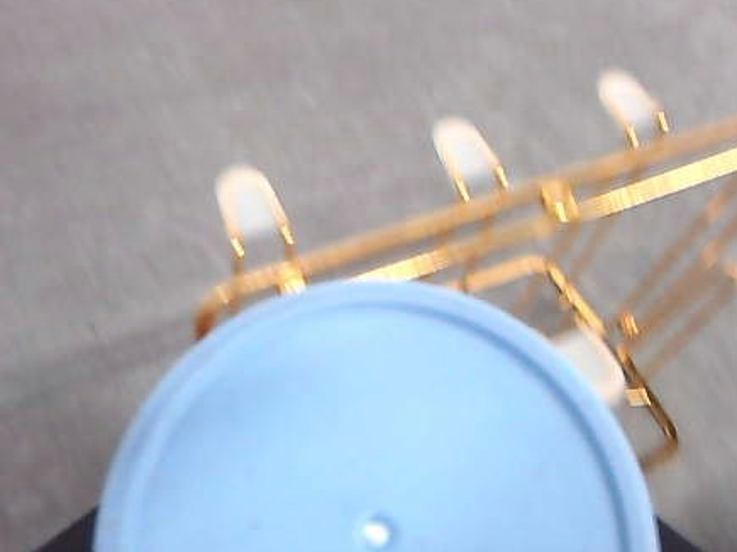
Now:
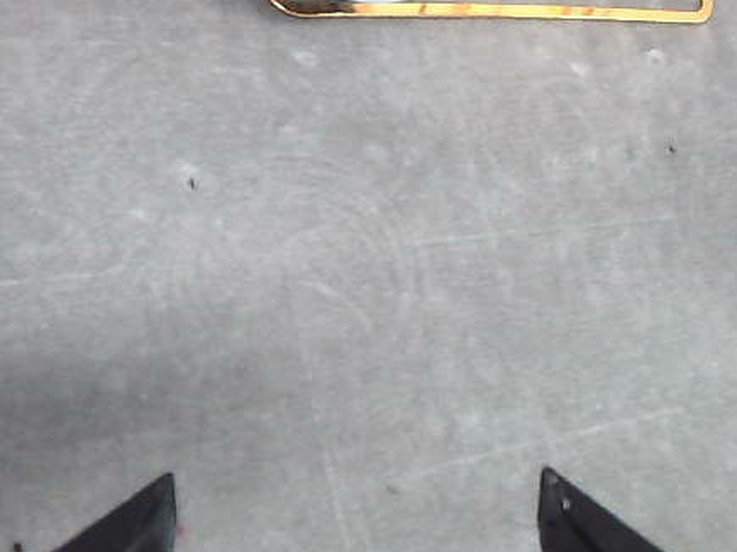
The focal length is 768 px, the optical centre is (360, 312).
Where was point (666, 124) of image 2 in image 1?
out of view
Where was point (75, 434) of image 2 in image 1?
out of view
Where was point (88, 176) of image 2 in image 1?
out of view
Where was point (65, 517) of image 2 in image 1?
out of view
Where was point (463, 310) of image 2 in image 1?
out of view
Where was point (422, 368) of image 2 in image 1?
out of view
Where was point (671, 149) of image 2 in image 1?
out of view
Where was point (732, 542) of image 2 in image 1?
out of view
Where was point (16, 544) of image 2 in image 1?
out of view
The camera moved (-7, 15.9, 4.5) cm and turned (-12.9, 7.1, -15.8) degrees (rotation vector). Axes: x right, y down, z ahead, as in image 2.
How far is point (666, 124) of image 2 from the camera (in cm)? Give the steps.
Same point in image 1: out of view, so can't triangulate
Depth ≈ 35.4 cm
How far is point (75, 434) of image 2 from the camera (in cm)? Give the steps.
Same point in image 1: out of view, so can't triangulate
Depth ≈ 22.7 cm
